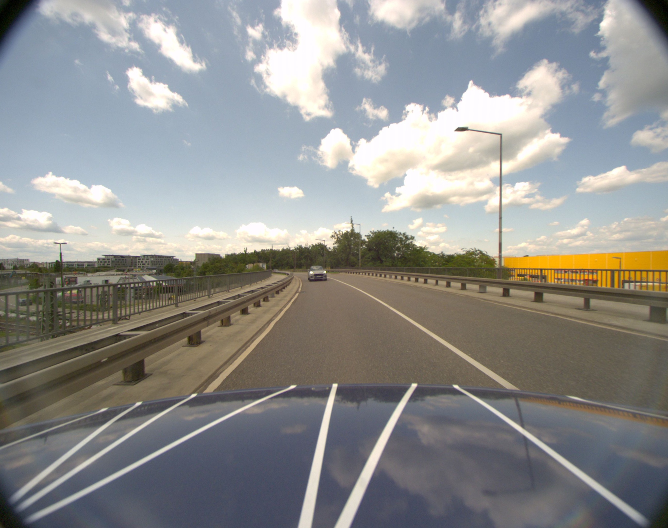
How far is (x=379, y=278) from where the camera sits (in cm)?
2359

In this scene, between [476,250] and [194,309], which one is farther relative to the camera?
[476,250]

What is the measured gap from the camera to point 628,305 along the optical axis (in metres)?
5.01

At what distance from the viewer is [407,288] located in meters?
15.0

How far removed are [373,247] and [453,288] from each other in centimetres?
3548

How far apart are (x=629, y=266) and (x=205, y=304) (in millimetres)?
120576

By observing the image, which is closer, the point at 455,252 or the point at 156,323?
the point at 156,323

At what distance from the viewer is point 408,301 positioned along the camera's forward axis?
983cm

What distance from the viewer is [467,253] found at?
46.2m

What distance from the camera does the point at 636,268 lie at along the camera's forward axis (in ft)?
243

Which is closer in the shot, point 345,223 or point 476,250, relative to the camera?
point 345,223

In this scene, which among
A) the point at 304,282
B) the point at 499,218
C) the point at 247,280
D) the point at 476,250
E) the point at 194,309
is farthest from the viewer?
the point at 476,250

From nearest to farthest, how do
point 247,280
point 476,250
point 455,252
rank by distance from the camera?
point 247,280, point 476,250, point 455,252

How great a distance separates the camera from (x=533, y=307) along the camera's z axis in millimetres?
7412

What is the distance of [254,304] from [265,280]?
18075mm

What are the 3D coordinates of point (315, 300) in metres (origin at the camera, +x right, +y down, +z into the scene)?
(-0.94, 1.62, 11.24)

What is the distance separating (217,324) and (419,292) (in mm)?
10841

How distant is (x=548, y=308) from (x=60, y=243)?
43241 millimetres

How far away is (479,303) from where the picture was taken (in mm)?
8967

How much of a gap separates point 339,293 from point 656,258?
10939cm

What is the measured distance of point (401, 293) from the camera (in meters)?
12.6

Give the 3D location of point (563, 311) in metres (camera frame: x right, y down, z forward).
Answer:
(6.58, 1.28, 6.77)

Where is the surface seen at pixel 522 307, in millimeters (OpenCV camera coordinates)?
(6072, 1325, 7623)
